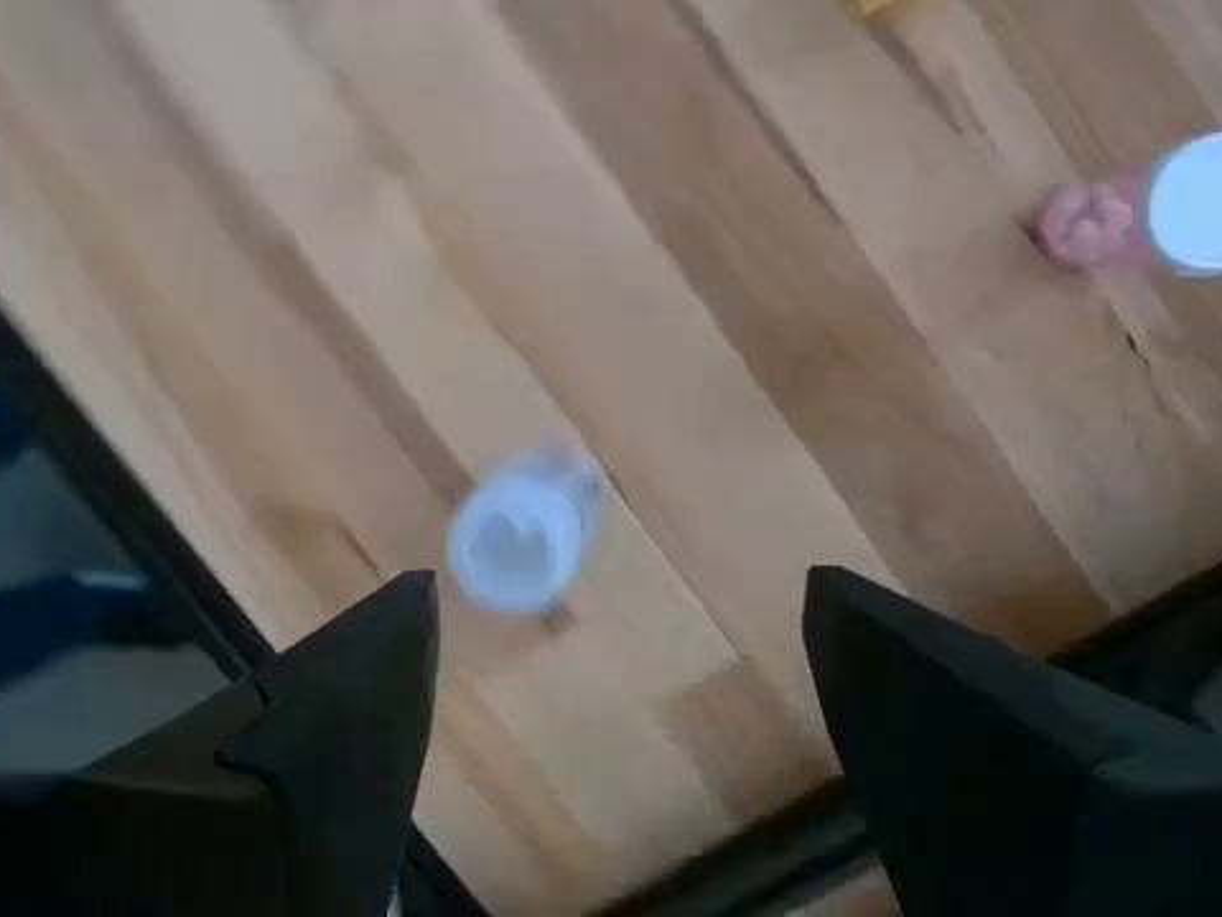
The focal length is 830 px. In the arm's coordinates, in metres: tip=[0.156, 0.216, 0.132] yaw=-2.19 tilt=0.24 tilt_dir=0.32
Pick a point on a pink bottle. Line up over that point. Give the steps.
Pink bottle: pixel (1192, 215)
Going straight down, the gripper lands at: (687, 419)
Offset right in the picture ~ 0.100 m
Offset up in the picture ~ 0.054 m
Picture right, in the arm's axes = (cos(yaw), sin(yaw)) = (cos(-2.19), sin(-2.19)) = (-0.580, -0.814)
Picture up, in the arm's axes = (-sin(yaw), cos(yaw)) = (0.814, -0.580)
Move = offset right * picture right + offset up * picture up = 0.100 * (-0.580, -0.814) + 0.054 * (0.814, -0.580) = (-0.014, -0.113) m
Target = tip + move = (0.156, 0.216) + (-0.014, -0.113) = (0.142, 0.103) m
Distance to move = sqrt((-0.014)**2 + (-0.113)**2) = 0.114 m
Already lined up (within 0.02 m)? 0.114 >= 0.02, so no
